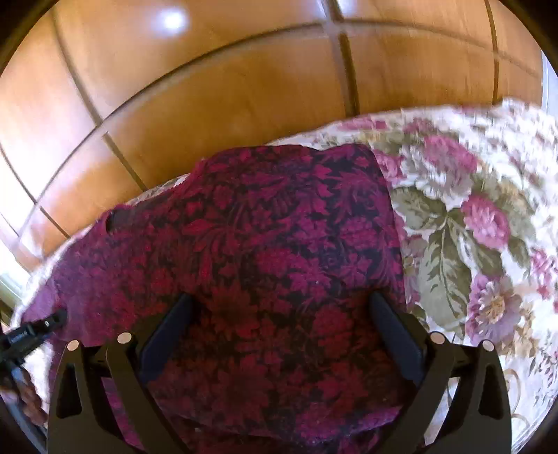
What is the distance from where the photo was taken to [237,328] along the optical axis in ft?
0.354

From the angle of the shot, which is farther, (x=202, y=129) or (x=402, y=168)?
(x=202, y=129)

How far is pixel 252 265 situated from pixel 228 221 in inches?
1.32

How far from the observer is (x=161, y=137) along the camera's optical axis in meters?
0.305

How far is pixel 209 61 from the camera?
0.229 m

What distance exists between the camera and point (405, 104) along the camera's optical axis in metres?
0.287

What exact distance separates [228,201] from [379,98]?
0.332 meters

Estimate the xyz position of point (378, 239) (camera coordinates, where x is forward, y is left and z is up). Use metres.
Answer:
(0.110, -0.055, -0.001)

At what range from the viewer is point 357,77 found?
0.852 feet

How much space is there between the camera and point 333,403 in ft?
0.246

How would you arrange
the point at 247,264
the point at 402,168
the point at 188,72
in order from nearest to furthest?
the point at 247,264 < the point at 402,168 < the point at 188,72

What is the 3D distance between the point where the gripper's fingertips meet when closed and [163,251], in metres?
0.087

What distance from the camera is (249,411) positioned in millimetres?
79

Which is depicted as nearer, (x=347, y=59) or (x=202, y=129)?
(x=347, y=59)

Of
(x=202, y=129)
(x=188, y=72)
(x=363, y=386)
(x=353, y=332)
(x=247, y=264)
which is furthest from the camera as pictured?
(x=202, y=129)

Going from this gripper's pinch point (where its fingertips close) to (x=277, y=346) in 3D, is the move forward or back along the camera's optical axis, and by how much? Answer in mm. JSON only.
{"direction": "back", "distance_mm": 30}

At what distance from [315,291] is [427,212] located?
0.369 feet

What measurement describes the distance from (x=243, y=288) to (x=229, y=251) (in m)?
0.023

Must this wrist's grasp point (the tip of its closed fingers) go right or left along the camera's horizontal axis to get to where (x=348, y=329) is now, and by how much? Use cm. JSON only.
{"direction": "right", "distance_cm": 3.5}

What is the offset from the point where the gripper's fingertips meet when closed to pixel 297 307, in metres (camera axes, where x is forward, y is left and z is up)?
(-0.022, -0.009, 0.001)

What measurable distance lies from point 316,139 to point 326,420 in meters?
0.261

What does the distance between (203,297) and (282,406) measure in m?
0.074

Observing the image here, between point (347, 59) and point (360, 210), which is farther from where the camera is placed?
point (347, 59)

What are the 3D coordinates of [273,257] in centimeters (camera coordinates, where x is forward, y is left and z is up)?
(11.7, 0.3, -1.1)

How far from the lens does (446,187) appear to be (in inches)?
5.75

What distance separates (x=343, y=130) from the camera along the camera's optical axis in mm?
238

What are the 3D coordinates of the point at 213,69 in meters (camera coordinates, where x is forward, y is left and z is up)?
(0.241, 0.098, 0.251)
